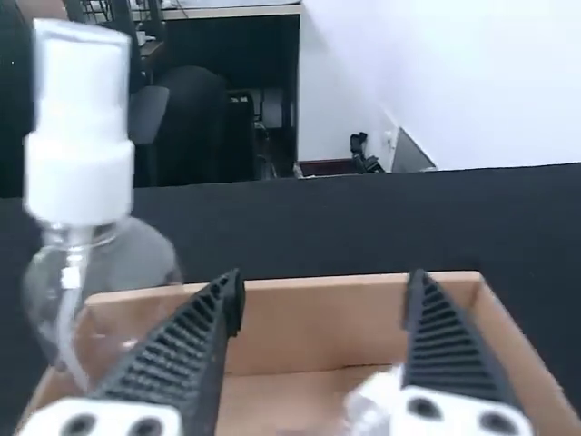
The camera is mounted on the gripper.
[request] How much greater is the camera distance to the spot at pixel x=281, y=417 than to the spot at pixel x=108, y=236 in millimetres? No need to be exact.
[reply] 61
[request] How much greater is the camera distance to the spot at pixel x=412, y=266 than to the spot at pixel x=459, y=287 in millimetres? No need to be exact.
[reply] 71
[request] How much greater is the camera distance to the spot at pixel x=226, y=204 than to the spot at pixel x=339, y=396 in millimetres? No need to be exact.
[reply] 103
